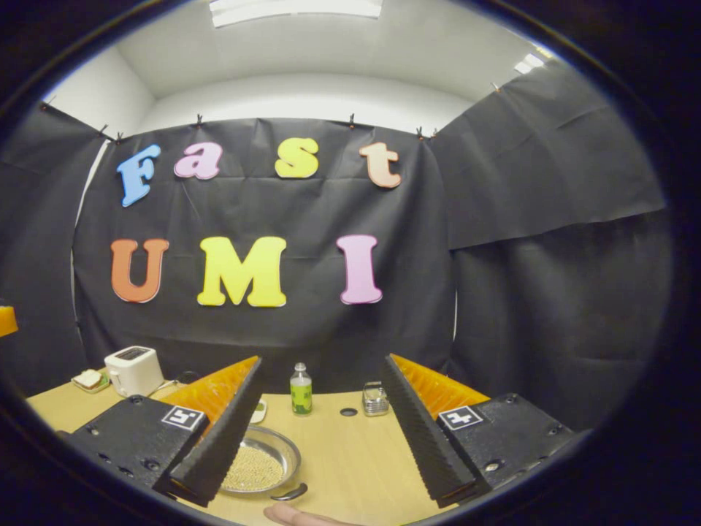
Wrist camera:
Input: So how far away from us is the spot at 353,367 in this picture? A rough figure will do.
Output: Roughly 891 mm
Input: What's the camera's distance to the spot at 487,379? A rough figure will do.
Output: Roughly 671 mm
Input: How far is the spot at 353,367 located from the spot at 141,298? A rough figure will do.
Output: Roughly 958 mm
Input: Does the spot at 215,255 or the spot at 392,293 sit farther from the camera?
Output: The spot at 392,293
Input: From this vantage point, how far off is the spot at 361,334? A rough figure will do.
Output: Roughly 918 mm
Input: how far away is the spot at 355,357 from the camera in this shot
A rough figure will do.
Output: Roughly 900 mm
